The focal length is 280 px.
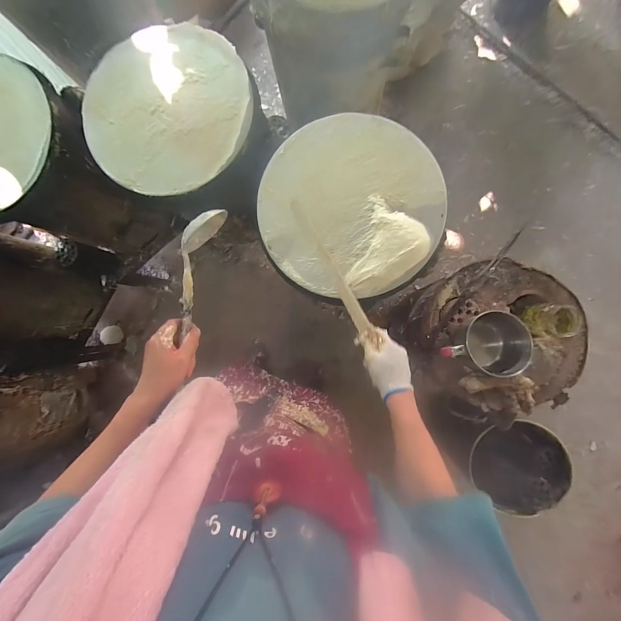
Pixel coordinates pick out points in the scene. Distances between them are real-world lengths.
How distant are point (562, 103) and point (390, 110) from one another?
75.6 centimetres

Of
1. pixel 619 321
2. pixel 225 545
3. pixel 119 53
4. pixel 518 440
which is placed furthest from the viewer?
pixel 619 321

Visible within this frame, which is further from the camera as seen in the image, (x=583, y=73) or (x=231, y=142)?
(x=583, y=73)

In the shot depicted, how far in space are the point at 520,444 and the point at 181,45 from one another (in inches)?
55.17

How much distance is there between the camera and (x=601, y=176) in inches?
50.77

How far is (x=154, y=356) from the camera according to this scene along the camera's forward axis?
393 mm

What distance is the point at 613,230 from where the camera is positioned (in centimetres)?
124.4

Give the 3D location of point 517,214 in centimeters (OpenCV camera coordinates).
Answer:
(99.0, -45.9, 135.0)

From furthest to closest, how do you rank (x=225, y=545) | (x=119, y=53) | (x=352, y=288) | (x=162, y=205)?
1. (x=162, y=205)
2. (x=119, y=53)
3. (x=352, y=288)
4. (x=225, y=545)

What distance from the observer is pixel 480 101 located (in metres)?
1.343

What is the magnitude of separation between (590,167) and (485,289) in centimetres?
120.2

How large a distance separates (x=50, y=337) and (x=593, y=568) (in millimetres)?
2434

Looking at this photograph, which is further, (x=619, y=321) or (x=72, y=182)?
(x=619, y=321)

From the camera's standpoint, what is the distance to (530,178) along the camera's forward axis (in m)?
1.312

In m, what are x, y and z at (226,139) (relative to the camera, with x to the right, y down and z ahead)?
(-0.184, -0.375, 0.617)

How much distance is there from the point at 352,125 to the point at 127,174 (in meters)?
0.504

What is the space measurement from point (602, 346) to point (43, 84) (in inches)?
85.78

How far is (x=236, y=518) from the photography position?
0.751 ft

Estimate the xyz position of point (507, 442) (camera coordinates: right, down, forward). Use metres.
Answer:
(0.602, 0.404, 0.863)

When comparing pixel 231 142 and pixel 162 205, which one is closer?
pixel 231 142

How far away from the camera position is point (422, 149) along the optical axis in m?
0.582

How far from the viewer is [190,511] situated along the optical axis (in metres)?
0.210

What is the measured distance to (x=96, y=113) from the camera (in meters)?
0.624
